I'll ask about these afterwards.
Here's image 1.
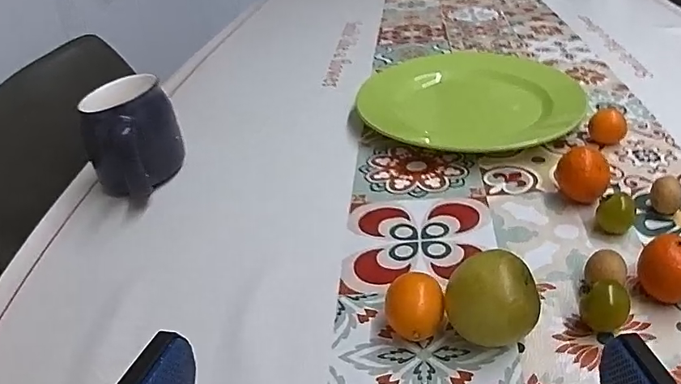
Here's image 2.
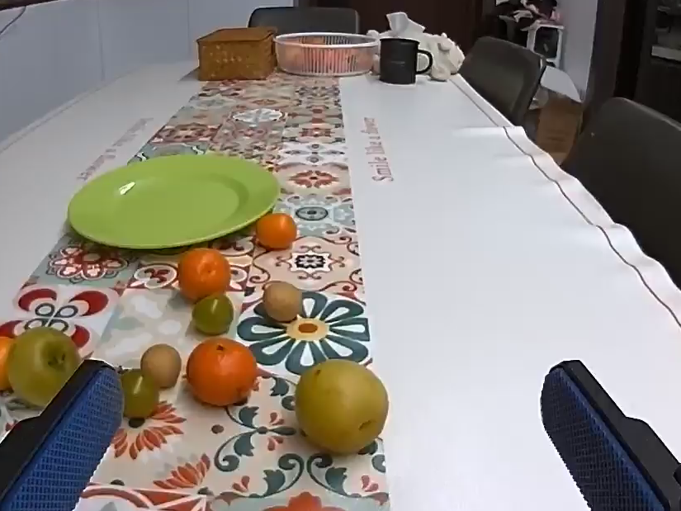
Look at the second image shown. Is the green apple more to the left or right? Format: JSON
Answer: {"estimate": "left"}
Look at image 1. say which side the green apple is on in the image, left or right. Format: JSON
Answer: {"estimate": "right"}
